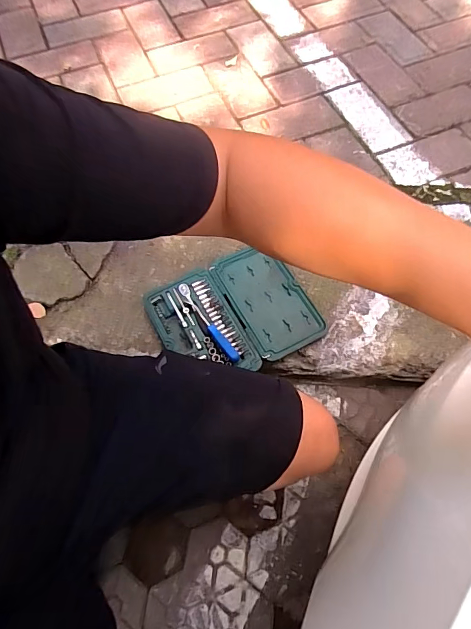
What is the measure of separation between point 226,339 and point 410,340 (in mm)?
427

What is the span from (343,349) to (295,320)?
5.07 inches

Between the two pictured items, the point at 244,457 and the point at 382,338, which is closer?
the point at 244,457

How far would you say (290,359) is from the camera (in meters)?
0.905

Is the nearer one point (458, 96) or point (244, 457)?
point (244, 457)

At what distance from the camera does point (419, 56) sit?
4.416ft

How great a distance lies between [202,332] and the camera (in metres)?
0.892

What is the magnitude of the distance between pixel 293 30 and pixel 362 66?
0.950 feet

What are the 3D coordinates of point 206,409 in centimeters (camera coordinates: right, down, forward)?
(-4.2, 13.7, 57.3)

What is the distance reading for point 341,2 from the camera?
1.481 metres

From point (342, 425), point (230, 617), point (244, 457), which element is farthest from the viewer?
point (342, 425)

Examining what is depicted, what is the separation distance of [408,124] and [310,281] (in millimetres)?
650

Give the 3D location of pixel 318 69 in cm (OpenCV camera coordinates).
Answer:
(27.5, -81.2, 131.5)

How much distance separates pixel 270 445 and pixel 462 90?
1339 mm

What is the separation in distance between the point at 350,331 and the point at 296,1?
132.2 cm

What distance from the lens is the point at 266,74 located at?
1288 millimetres

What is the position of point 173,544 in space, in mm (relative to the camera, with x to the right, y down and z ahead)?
(-124, 460, 793)

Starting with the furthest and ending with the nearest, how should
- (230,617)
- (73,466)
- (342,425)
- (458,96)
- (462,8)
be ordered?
(462,8) > (458,96) > (342,425) > (230,617) > (73,466)

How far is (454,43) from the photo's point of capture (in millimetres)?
1375

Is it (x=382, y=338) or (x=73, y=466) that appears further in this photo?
(x=382, y=338)

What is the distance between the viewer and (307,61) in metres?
1.334

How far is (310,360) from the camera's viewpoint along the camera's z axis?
2.961 feet

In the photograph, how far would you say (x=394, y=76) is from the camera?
1.291 meters
